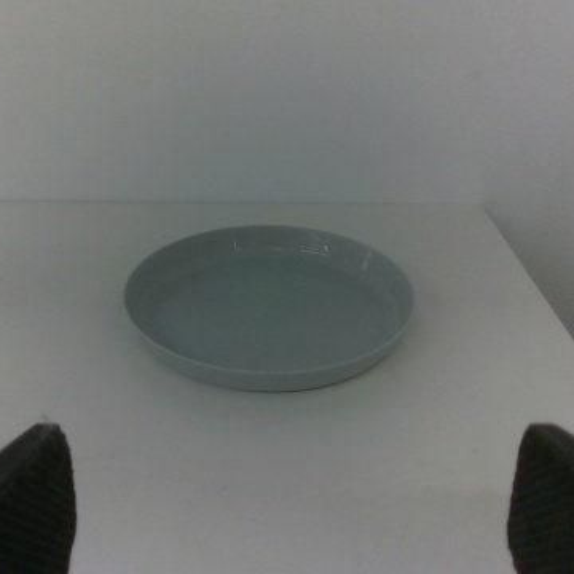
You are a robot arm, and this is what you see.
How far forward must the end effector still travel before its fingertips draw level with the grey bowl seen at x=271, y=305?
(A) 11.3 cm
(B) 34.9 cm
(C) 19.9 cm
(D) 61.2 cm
(B) 34.9 cm
